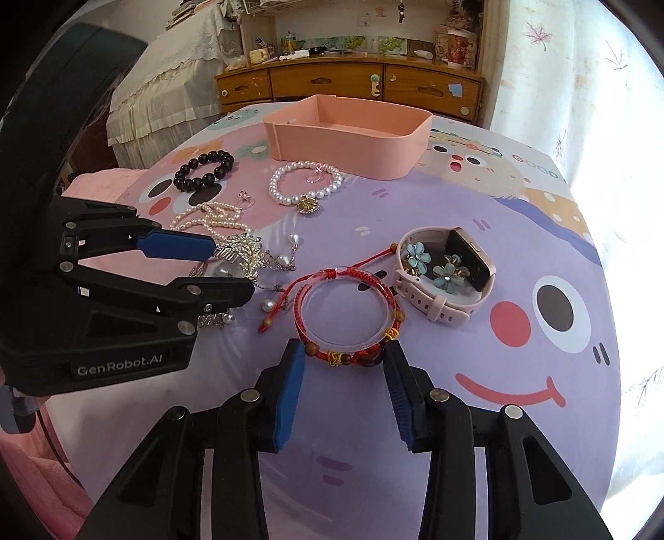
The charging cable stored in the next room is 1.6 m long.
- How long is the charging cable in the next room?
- 1.6 m
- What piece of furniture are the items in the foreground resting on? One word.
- Table
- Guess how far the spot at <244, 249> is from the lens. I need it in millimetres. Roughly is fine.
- Approximately 171 millimeters
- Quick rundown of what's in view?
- There's a black beaded bracelet, a pearl bracelet, a red cord bracelet, a pink watch, some pearl and silver jewelry, an open pink bin, black gripper jaws, and a wooden cabinet with drawers behind.
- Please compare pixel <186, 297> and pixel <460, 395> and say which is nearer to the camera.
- Pixel <186, 297>
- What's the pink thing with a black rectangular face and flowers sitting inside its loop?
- A smartwatch
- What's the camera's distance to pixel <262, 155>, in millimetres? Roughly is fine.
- Approximately 276 millimeters
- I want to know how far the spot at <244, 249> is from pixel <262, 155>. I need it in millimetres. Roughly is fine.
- Approximately 174 millimeters
